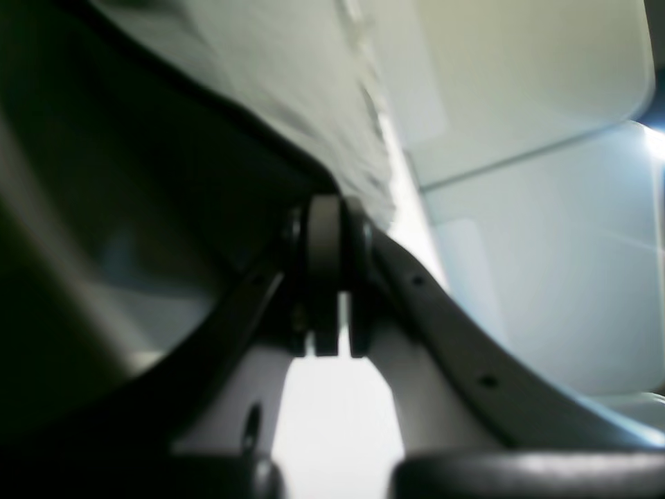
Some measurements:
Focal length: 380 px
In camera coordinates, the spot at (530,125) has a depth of 76.6 cm.
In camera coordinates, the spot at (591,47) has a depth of 67.9 cm.
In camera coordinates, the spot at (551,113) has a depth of 74.5 cm.
